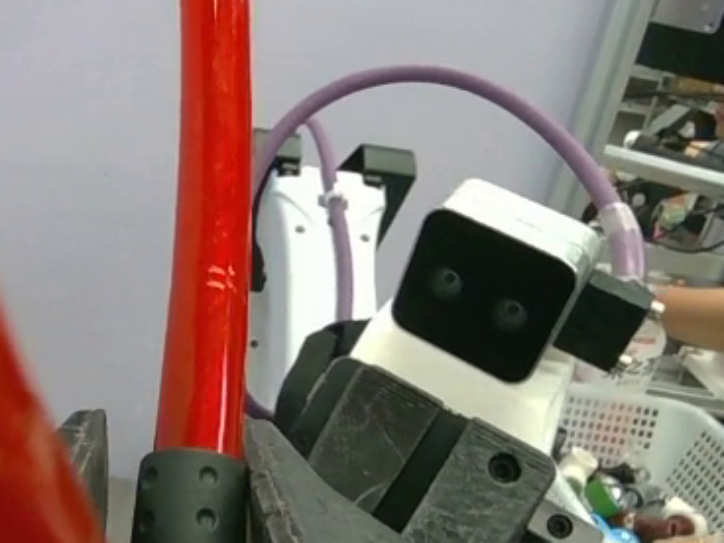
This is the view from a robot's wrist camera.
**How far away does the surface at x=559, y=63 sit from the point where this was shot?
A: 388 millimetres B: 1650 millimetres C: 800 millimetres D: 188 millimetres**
C

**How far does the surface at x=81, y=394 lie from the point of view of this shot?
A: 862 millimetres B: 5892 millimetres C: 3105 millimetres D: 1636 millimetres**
A

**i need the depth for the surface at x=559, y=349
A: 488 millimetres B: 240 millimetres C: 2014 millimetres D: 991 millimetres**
B

